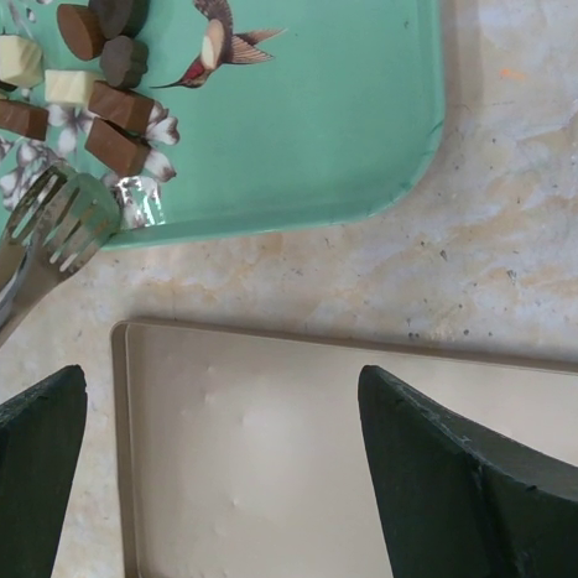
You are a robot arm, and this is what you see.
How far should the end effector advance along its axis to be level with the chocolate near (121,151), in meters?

0.182 m

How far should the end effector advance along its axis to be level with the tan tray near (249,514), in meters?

0.029 m

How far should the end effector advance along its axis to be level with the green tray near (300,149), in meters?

0.151 m

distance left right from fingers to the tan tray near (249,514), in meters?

right: 0.012 m

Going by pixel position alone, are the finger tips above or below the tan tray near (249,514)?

above

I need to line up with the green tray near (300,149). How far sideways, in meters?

right: 0.036 m

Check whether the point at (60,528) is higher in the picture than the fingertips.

no

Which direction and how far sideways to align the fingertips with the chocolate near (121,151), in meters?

left: 0.061 m

